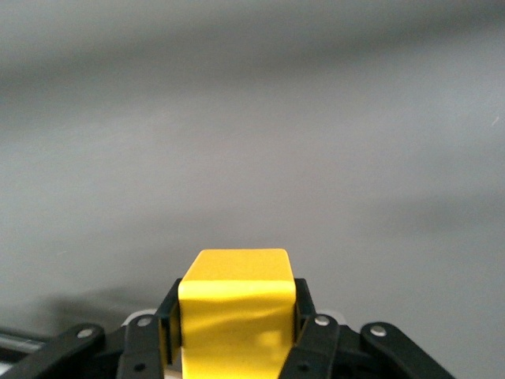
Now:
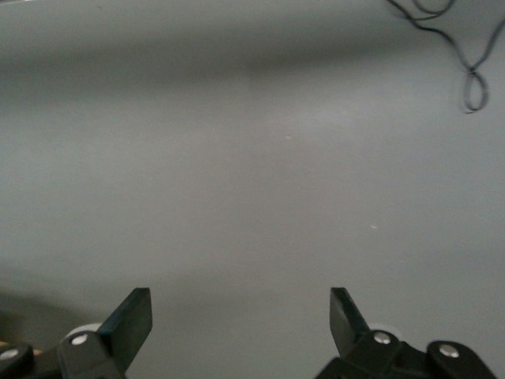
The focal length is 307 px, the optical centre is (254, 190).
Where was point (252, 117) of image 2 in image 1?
[449, 90]
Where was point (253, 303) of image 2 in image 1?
[438, 320]
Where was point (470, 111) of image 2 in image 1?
out of view
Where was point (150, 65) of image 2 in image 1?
[307, 28]
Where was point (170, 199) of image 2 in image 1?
[335, 203]
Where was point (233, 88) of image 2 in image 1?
[423, 53]
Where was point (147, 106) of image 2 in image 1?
[304, 85]
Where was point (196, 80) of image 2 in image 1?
[370, 45]
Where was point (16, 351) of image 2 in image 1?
on the gripper
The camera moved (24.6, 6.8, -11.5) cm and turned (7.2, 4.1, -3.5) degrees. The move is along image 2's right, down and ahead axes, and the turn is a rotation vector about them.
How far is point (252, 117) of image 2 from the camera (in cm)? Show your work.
Same point in image 1: (449, 90)
Lens distortion: small
Without the rotation = (449, 90) rotated by (-7.2, -4.1, 3.5) degrees = (419, 145)
Shift in x = 419 - 252 = 167 px
Pixels from centre = 419 - 254 = 165 px
Depth = (focal length · move right - pixels from centre · move ahead) / shift = (307 · 24.6 - 165 · (-11.5)) / 167 = (7552.2 - (-1897.5)) / 167 = 9449.7 / 167 = 56.6 cm
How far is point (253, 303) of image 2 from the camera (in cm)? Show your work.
Same point in image 1: (438, 320)
Lens distortion: small
Without the rotation = (438, 320) rotated by (-7.2, -4.1, 3.5) degrees = (411, 373)
Shift in x = 411 - 253 = 158 px
Pixels from centre = 411 - 254 = 157 px
Depth = (focal length · move right - pixels from centre · move ahead) / shift = (307 · 24.6 - 157 · (-11.5)) / 158 = (7552.2 - (-1805.5)) / 158 = 9357.7 / 158 = 59.2 cm
